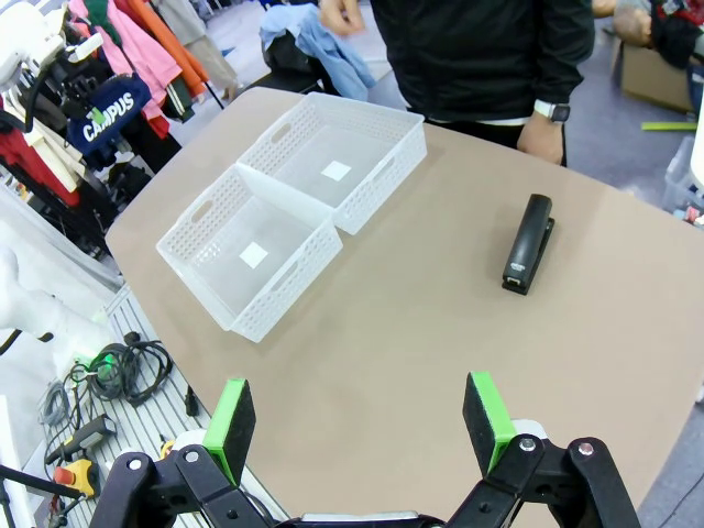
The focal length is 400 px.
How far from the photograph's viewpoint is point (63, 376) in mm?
802

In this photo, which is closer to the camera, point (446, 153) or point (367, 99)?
point (446, 153)

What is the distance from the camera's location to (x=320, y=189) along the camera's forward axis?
68.4 centimetres

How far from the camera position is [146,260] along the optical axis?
0.79 metres

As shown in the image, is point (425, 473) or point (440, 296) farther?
point (440, 296)

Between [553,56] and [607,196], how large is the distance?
0.756ft

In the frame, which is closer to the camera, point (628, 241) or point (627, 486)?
point (627, 486)

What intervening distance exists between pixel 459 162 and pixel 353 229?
20.1 centimetres

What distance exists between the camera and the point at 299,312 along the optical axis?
56.3 centimetres

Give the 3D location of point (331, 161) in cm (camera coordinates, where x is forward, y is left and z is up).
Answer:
(71.4, 3.9, 20.4)

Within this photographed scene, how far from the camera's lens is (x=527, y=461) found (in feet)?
0.30

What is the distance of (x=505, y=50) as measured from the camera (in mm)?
537

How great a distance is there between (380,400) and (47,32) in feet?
2.87

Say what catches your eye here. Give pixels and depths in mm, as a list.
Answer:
- baskets (292, 276): 537 mm
- stapler (528, 242): 435 mm

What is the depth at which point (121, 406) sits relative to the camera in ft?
2.55

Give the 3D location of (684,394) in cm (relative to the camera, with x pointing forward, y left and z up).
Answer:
(31.2, -36.2, -13.3)

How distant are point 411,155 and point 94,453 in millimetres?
930

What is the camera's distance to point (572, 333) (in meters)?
0.41
